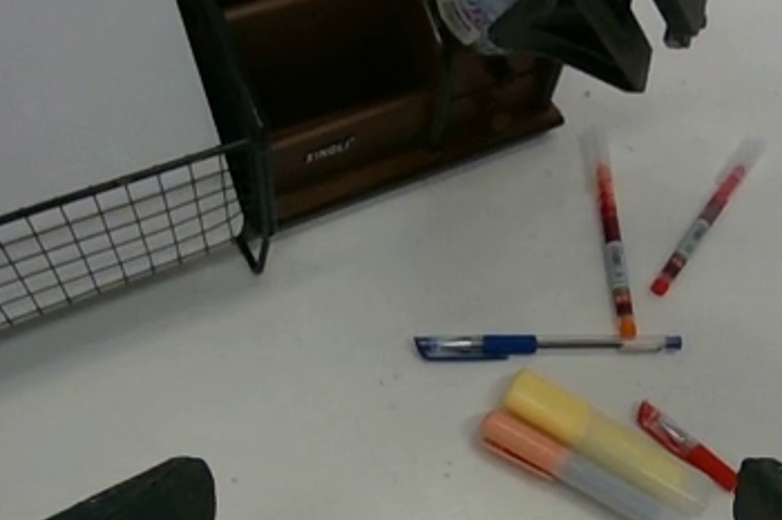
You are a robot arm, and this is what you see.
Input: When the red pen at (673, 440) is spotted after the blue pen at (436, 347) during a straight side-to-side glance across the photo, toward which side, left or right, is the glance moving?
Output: Right
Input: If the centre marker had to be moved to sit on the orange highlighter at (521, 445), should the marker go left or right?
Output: Right
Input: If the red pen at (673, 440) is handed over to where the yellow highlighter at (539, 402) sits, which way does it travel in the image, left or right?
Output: Left
